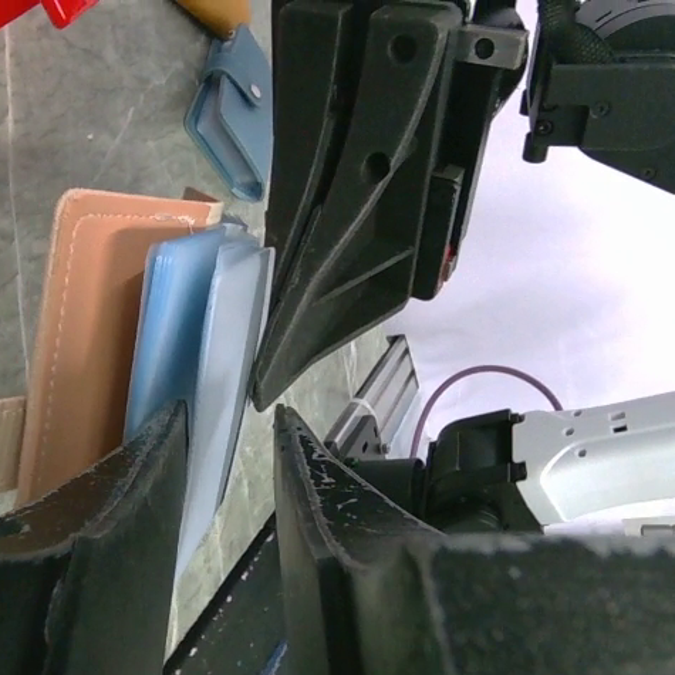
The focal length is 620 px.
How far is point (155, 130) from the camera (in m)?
0.359
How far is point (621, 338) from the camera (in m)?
0.636
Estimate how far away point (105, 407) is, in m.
0.139
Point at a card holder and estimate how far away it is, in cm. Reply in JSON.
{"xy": [229, 117], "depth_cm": 38.4}
